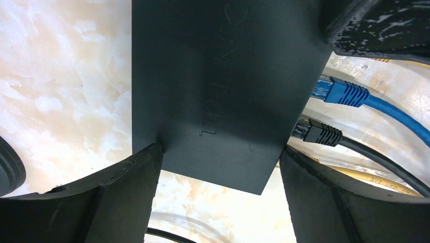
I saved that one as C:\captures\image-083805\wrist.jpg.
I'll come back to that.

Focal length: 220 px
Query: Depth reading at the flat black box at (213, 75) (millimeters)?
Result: approximately 118mm
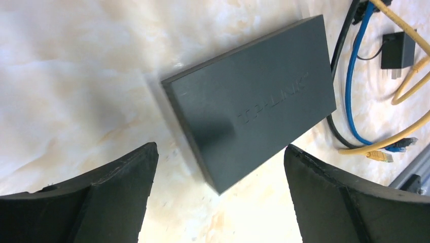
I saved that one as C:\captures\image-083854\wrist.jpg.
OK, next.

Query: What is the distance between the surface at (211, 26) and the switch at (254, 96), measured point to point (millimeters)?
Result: approximately 66mm
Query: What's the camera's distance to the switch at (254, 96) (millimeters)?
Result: approximately 177mm
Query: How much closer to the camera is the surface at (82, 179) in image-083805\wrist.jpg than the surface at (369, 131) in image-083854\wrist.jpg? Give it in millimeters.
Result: 242mm
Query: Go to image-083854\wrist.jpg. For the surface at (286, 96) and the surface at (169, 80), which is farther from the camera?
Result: the surface at (286, 96)
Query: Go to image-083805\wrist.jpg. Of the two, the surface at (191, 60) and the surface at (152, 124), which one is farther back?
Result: the surface at (152, 124)
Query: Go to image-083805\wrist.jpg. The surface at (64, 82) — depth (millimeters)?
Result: approximately 165mm
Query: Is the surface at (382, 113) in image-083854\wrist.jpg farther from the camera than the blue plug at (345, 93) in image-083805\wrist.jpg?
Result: yes
